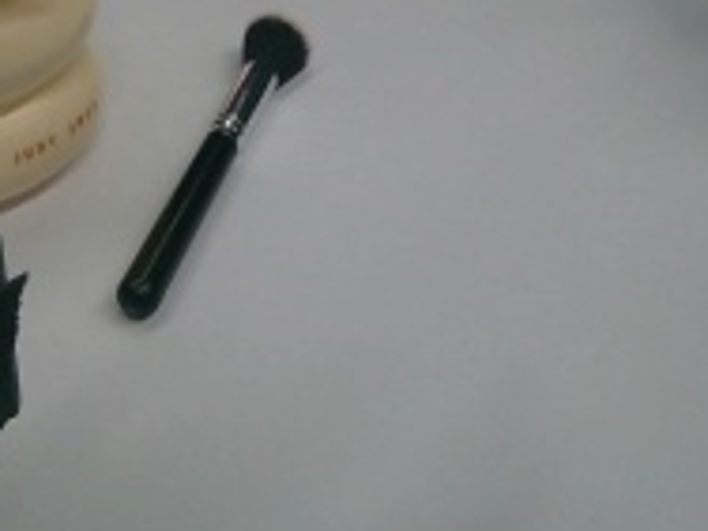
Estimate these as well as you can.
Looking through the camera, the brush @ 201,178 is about 25.0 centimetres away.
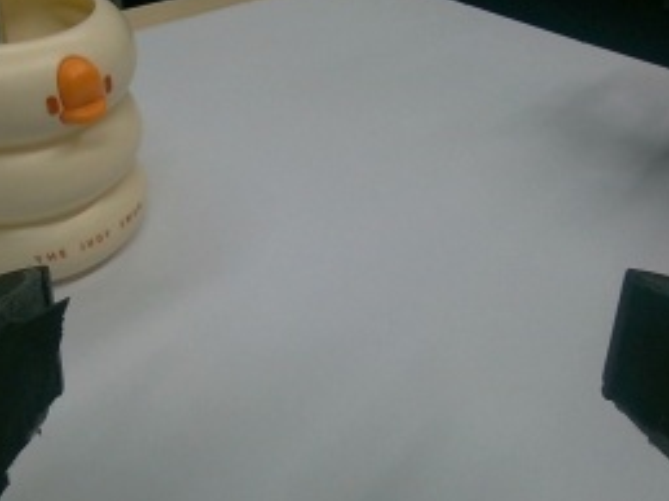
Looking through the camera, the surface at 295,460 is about 19.2 centimetres away.
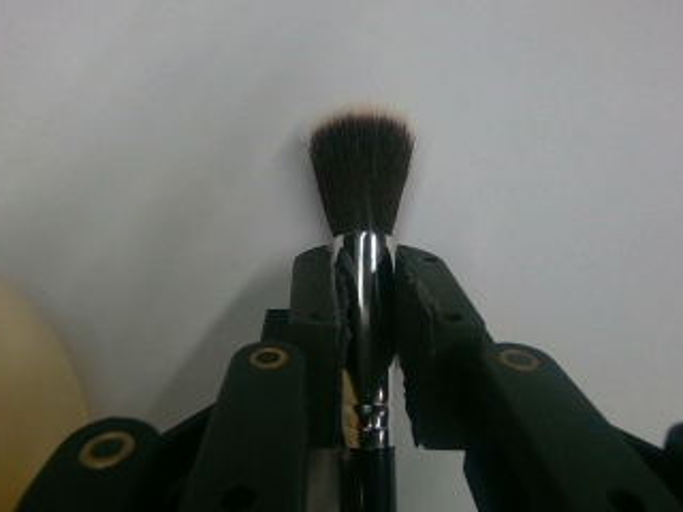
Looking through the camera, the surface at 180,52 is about 13.3 centimetres away.
